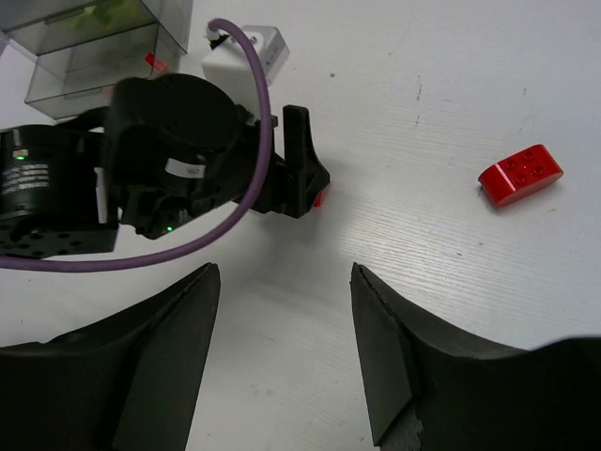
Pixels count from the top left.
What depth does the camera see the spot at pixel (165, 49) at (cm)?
52.6cm.
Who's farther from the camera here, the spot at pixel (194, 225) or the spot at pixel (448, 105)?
The spot at pixel (194, 225).
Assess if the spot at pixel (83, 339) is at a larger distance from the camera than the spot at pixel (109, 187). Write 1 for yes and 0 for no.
0
